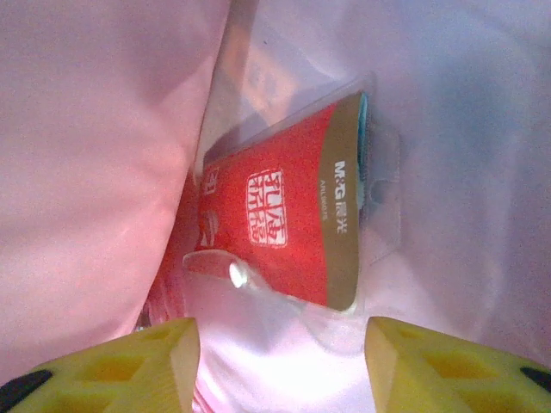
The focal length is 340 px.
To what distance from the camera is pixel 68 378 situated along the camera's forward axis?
62mm

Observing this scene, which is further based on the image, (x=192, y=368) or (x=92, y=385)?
(x=192, y=368)

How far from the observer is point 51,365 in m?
0.07

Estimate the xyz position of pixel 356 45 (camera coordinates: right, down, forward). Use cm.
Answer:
(2.8, -5.8, 11.9)

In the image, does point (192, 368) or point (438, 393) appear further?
point (192, 368)

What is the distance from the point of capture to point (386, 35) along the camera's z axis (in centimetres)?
10.9

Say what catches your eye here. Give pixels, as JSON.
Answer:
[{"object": "red packet", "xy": [284, 233]}]

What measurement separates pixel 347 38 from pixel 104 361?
4.89 inches

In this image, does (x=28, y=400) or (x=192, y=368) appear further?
(x=192, y=368)

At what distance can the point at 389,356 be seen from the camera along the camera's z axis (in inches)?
2.96

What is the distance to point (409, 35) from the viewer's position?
10.3 cm

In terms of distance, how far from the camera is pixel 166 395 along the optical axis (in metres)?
0.07

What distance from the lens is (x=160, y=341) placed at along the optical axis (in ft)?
0.25

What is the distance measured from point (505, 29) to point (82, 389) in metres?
0.12

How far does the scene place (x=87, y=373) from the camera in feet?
0.22

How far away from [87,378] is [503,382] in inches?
3.07

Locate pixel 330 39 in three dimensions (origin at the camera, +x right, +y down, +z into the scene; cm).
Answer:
(2.1, -6.6, 12.9)

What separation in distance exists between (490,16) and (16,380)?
133 millimetres
